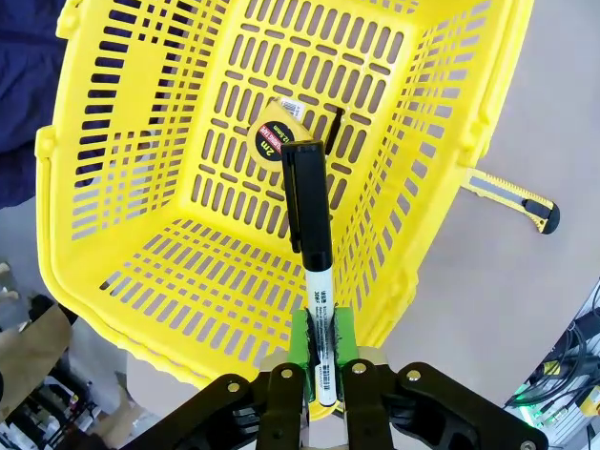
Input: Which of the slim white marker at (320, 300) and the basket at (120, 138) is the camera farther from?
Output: basket
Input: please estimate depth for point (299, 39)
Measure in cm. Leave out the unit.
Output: 31.2
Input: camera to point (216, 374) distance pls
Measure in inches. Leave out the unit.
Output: 9.1
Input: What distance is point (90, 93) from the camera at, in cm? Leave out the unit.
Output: 20.4
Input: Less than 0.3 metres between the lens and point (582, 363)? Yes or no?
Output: No.
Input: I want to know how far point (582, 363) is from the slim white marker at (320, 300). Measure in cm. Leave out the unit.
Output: 71.6
